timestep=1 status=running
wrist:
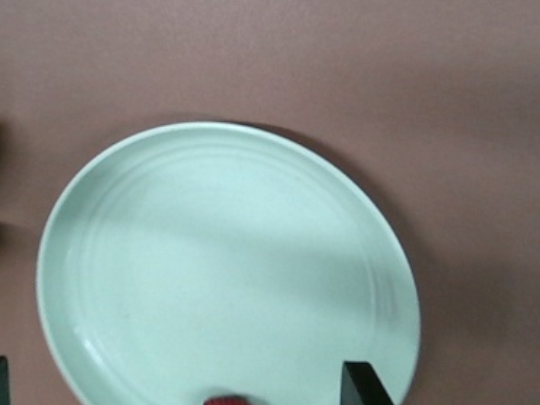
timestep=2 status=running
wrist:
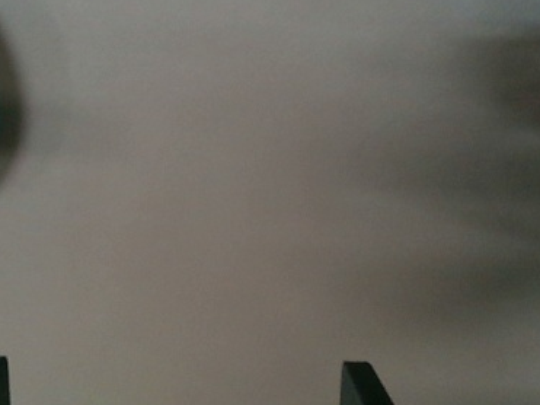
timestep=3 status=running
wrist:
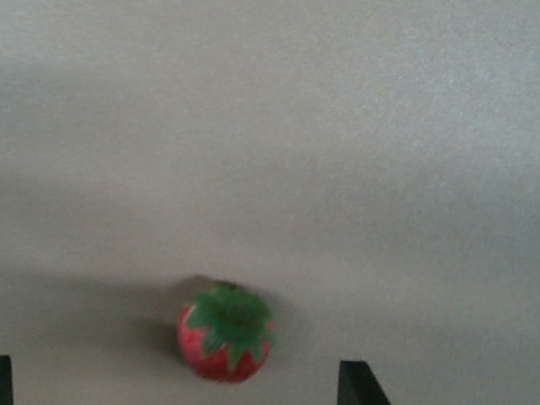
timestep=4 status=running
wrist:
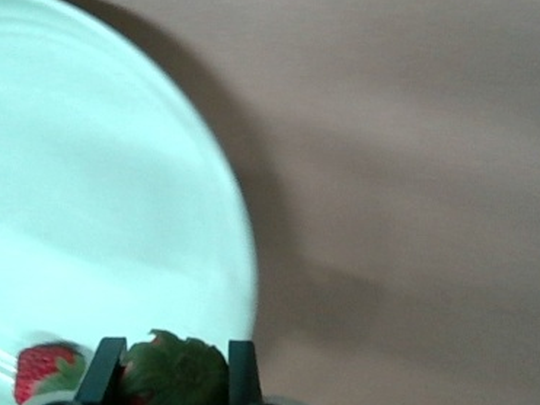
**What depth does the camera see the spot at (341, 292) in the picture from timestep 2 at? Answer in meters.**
around 0.437 metres

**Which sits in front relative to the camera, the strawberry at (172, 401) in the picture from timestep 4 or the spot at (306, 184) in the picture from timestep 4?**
the strawberry at (172, 401) in the picture from timestep 4

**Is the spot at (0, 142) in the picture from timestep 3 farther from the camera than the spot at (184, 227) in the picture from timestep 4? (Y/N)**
N

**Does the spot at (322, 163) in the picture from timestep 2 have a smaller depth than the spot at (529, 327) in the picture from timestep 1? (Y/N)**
N

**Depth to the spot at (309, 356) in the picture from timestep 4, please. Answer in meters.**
around 0.231 metres

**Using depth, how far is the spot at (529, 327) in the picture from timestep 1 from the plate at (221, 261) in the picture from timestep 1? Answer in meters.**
around 0.153 metres

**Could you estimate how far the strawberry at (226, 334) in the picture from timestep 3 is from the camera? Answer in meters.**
around 0.179 metres

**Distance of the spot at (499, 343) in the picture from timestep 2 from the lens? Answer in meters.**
around 0.462 metres

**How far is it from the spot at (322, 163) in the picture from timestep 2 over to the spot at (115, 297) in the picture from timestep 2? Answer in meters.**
around 0.191 metres

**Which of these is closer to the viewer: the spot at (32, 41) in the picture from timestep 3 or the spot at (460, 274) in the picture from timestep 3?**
the spot at (32, 41) in the picture from timestep 3

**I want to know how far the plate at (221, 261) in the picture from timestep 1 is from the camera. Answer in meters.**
around 0.302 metres

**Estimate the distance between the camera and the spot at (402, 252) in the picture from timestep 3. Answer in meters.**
around 0.204 metres

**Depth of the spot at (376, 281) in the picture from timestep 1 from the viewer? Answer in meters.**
around 0.285 metres

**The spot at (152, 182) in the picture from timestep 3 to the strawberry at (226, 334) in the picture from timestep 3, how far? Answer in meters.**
around 0.056 metres

